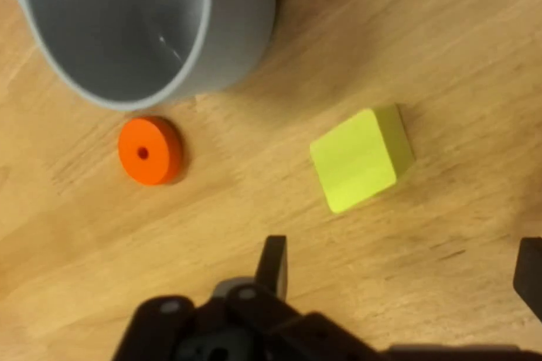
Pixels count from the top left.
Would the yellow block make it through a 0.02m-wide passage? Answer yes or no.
no

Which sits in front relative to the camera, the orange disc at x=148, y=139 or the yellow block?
The yellow block is nearer the lens.

